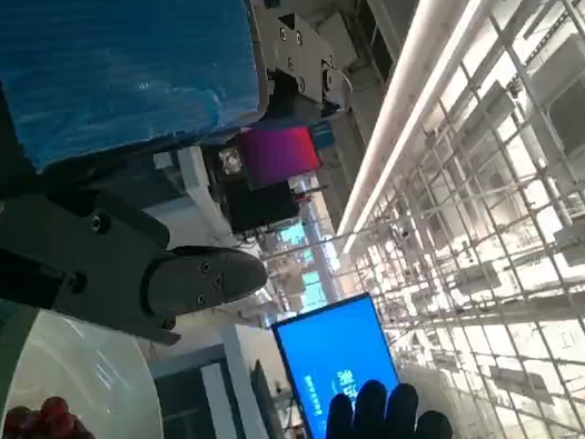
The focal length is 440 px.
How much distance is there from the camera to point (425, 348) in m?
6.14

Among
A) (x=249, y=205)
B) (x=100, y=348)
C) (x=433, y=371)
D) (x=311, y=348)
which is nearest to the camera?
(x=100, y=348)

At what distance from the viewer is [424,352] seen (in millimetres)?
6157

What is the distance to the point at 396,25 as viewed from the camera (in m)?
4.36

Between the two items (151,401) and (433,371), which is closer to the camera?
(151,401)

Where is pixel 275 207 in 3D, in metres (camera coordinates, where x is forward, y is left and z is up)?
(2.819, 0.114, 0.079)

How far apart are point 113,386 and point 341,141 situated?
19.176ft

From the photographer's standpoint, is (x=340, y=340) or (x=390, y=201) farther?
(x=390, y=201)

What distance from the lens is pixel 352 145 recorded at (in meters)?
6.06

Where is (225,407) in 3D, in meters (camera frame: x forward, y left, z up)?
(1.397, 0.219, -0.609)

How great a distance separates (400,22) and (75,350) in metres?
4.67

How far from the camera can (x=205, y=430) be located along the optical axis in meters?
1.55

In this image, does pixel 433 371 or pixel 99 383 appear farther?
pixel 433 371

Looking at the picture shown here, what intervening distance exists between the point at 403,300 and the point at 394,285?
26.4cm

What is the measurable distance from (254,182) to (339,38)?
147.83 inches

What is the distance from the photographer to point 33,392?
0.33 metres

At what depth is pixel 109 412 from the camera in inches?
16.56

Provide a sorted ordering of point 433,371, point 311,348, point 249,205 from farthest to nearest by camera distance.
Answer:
1. point 433,371
2. point 249,205
3. point 311,348

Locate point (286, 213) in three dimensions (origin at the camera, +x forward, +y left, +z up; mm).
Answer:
(2817, 42, 35)

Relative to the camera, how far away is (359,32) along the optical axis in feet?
19.15

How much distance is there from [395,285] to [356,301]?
466.5cm

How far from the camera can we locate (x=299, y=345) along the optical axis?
148.3 centimetres

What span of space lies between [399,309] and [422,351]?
0.69 meters
